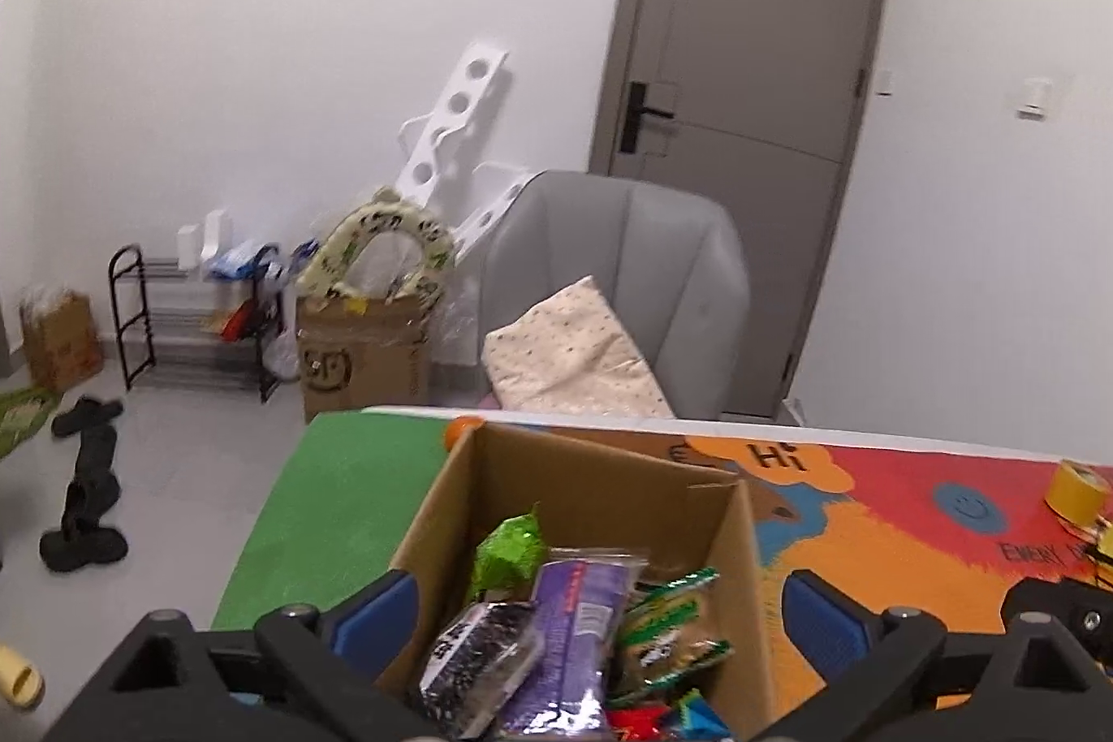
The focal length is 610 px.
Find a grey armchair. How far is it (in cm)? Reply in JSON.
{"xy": [664, 256], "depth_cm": 105.7}
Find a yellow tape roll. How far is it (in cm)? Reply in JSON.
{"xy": [1079, 493], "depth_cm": 53.8}
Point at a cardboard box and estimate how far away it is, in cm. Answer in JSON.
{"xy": [366, 355], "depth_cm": 163.7}
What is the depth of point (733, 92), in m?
1.679
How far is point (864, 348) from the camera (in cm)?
173.8
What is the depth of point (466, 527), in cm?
33.6
